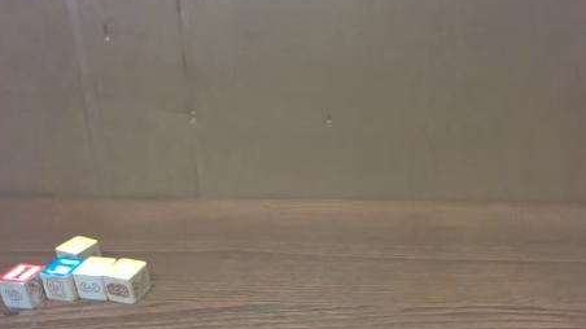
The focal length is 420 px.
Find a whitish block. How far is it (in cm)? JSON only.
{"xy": [20, 283], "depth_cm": 38.6}
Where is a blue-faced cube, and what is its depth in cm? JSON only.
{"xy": [57, 273], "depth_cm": 39.8}
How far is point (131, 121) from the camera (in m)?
0.591
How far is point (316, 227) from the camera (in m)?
0.556
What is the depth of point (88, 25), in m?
0.536
